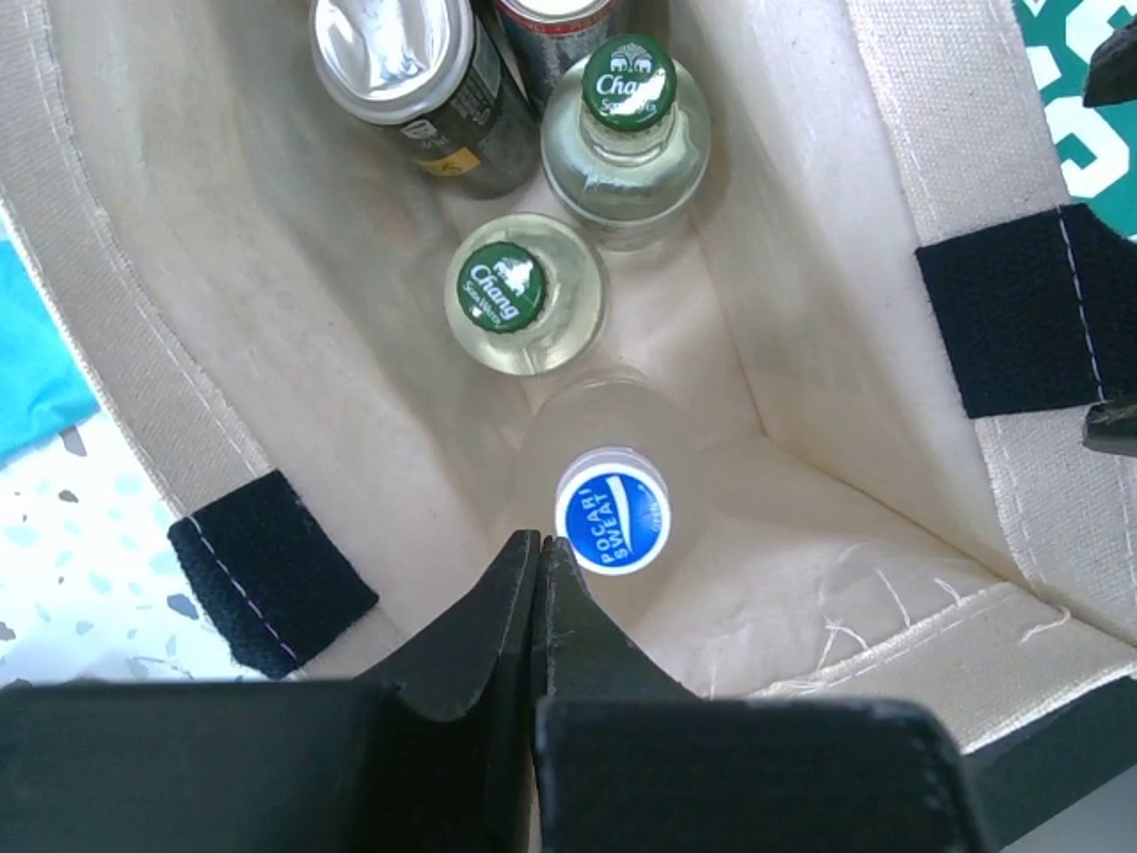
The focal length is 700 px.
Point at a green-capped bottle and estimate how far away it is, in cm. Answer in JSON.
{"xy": [626, 134], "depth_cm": 20.4}
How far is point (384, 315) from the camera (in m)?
0.272
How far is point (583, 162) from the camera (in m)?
0.237
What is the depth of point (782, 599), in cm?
18.0
